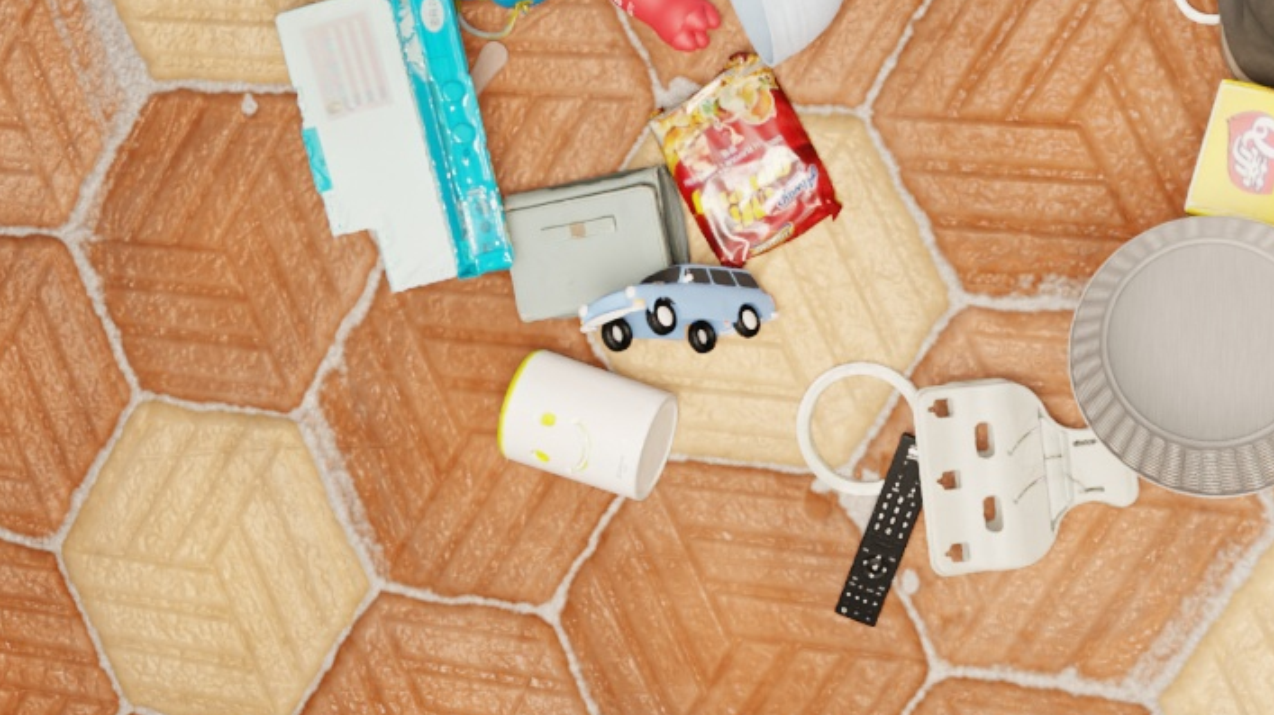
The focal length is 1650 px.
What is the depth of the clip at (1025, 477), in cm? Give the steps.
Edges: (921, 477), (1138, 477)
Physical size: about 14.5 cm
Size in pixels = 1138 - 921 = 217 px
Depth = focal length * physical size / size in pixels = 1650 * 14.5 / 217 = 110.3 cm
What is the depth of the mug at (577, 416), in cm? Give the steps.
Edges: (502, 399), (669, 454)
Physical size: about 12.5 cm
Size in pixels = sqrt((669 - 502)^2 + (454 - 399)^2) = 176 px
Depth = focal length * physical size / size in pixels = 1650 * 12.5 / 176 = 117.2 cm
